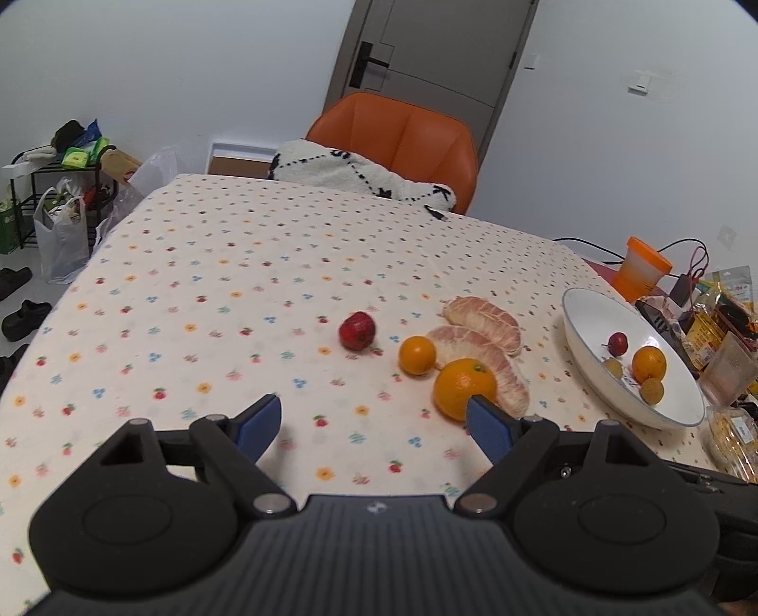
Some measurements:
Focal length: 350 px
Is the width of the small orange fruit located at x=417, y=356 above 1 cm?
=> yes
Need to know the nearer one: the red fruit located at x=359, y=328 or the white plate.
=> the red fruit
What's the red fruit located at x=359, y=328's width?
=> 2.5 cm
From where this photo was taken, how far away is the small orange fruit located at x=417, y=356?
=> 22.1 cm
